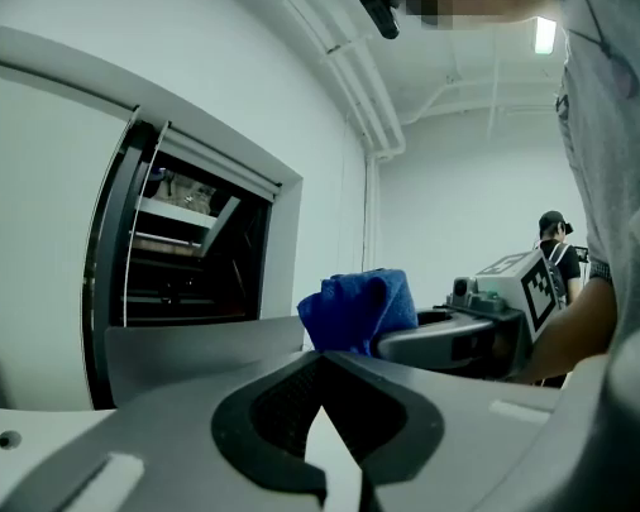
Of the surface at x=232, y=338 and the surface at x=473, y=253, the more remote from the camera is the surface at x=473, y=253.
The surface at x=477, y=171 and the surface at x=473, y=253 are 92 cm apart.
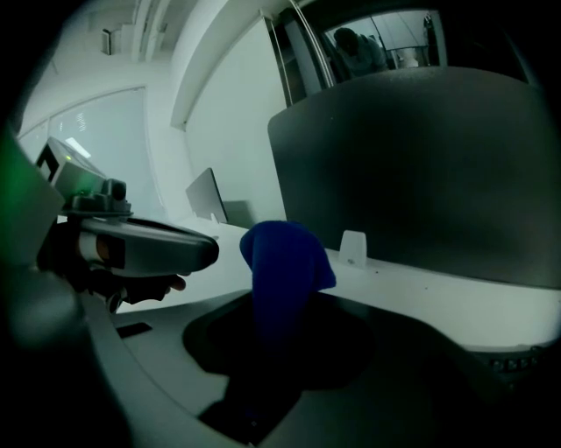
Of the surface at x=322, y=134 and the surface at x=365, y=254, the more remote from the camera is the surface at x=365, y=254.
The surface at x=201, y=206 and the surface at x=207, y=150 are 44 cm apart.
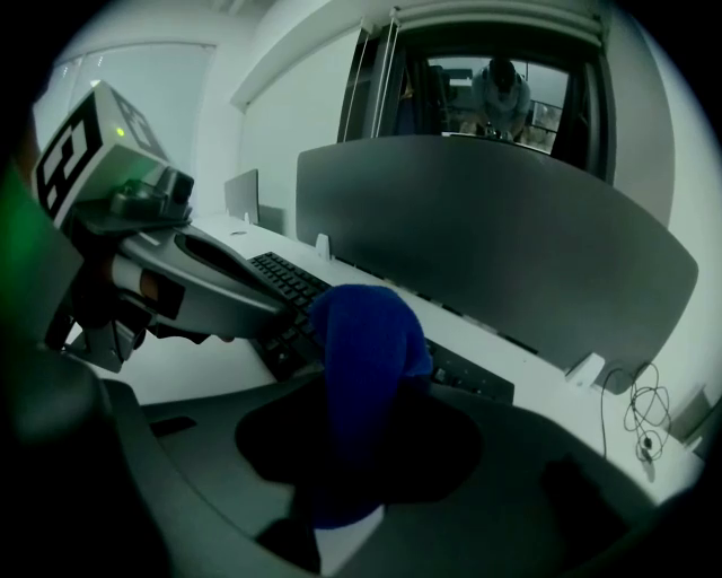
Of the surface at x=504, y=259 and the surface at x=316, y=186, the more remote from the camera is the surface at x=316, y=186.
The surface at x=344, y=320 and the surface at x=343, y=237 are 30 cm apart.
